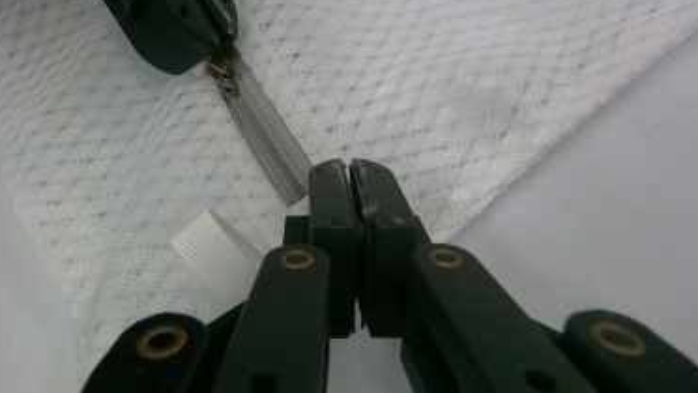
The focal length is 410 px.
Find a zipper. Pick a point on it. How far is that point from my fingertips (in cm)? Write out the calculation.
Where the fingertips would meet: at (355, 206), depth ~ 11.2 cm
Zipper: at (283, 160), depth ~ 12.3 cm
Forward = object depth - fingertip depth = 12.3 - 11.2 = 1.1 cm
Right of the fingertips ~ -2.1 cm
Down from the fingertips ~ -1.3 cm
Straight-line distance = sqrt(forward**2 + right**2 + down**2) = sqrt(1.1**2 + (-2.1)**2 + (-1.3)**2) = 2.7 cm
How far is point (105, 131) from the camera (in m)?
0.141
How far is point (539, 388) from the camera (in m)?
0.046
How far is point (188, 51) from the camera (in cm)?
11.0
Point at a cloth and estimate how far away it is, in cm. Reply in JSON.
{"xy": [433, 64], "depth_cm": 12.9}
